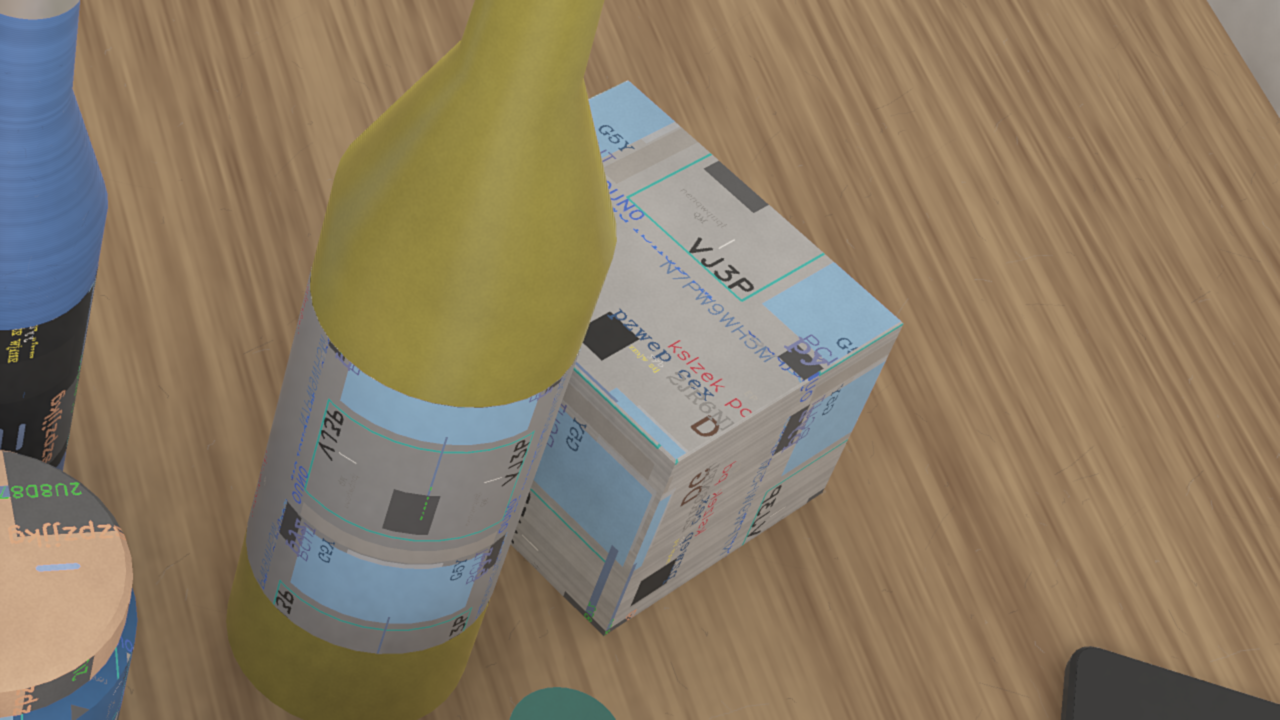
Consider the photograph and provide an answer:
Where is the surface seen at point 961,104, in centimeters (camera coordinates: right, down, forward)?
(12.9, -10.3, 111.2)

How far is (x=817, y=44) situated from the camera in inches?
43.86

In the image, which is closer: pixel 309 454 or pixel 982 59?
pixel 309 454

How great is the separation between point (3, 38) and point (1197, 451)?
0.495 m

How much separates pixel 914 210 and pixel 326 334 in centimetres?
38.2

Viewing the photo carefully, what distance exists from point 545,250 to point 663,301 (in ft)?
0.549

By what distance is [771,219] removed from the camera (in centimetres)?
90.2

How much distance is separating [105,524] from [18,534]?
0.074ft

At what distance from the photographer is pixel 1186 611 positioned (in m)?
0.955

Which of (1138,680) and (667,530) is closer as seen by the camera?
(667,530)

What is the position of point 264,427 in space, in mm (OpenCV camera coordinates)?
(-123, 22, 903)

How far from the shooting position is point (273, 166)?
0.986 meters

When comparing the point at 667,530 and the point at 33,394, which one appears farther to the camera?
the point at 667,530

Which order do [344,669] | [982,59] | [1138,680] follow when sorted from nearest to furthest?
[344,669]
[1138,680]
[982,59]

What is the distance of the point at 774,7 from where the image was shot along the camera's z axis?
1.123m

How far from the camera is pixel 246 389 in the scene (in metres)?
0.912

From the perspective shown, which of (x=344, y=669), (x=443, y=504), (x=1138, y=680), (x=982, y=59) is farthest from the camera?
(x=982, y=59)

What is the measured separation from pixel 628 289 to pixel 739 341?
0.038m

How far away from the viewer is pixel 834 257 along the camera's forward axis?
1.031m

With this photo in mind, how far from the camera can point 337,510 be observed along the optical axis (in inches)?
30.08

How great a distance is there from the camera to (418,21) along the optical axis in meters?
1.060

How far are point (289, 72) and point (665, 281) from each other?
0.220 metres

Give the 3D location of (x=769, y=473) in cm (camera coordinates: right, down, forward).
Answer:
(4.2, 3.7, 89.1)
